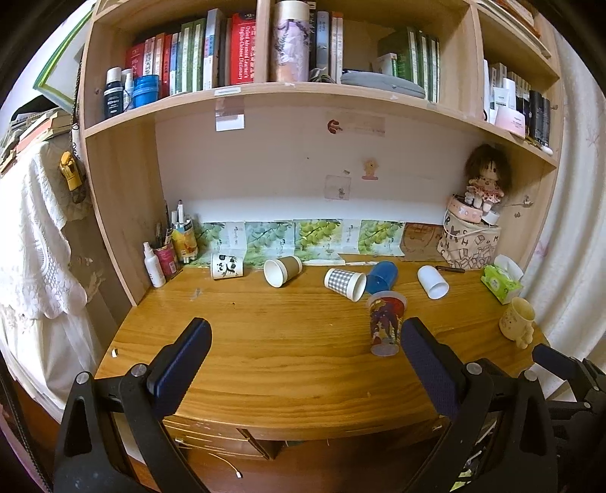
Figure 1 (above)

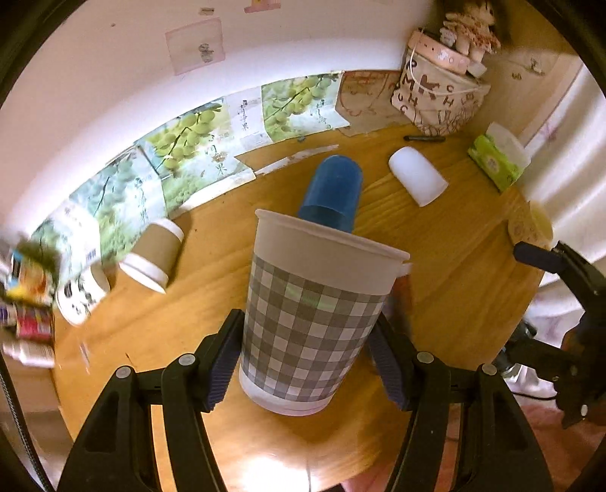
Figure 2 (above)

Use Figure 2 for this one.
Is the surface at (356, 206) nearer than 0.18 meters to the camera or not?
no
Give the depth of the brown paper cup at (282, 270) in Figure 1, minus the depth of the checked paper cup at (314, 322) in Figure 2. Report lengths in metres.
0.480
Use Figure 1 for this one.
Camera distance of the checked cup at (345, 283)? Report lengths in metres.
0.523
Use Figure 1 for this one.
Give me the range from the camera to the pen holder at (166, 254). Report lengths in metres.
0.570
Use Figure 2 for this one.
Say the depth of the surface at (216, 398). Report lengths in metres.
0.067
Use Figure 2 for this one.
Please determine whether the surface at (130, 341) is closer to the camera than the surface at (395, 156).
yes
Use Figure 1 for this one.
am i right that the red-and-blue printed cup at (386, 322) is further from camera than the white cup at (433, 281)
no
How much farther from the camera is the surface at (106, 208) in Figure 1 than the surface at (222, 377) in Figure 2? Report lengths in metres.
0.293
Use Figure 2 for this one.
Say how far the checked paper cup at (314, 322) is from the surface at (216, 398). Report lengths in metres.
0.046
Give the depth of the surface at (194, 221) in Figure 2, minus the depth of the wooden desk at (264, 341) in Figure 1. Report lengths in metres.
-0.127
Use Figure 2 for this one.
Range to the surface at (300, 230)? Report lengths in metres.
0.072
